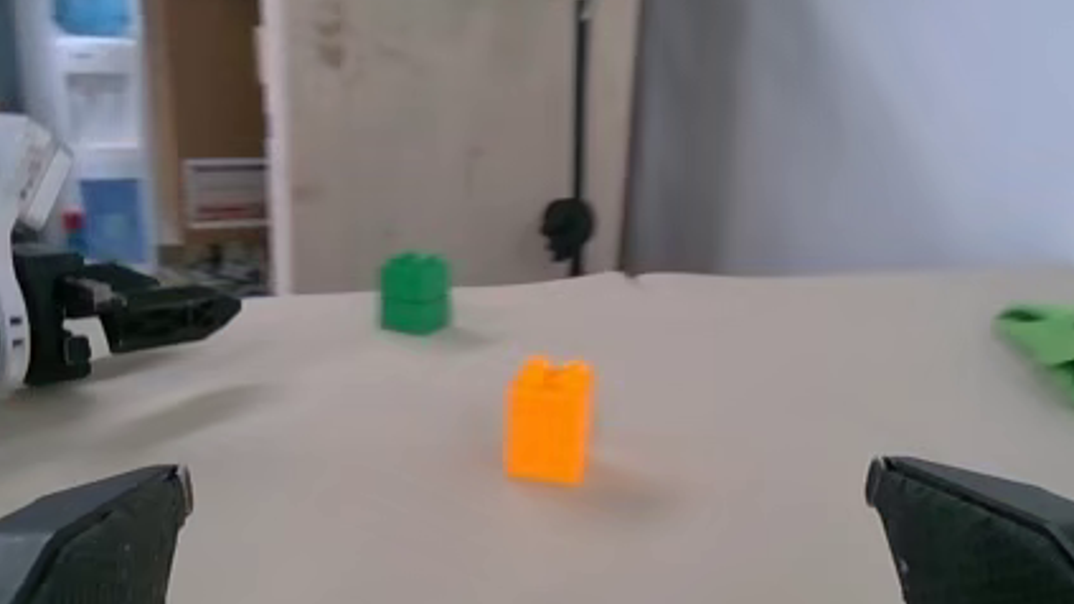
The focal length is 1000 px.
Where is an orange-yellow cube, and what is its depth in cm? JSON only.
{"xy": [549, 402], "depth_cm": 39.6}
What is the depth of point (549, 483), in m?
0.412
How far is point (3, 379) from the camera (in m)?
0.446
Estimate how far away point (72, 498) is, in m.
0.086
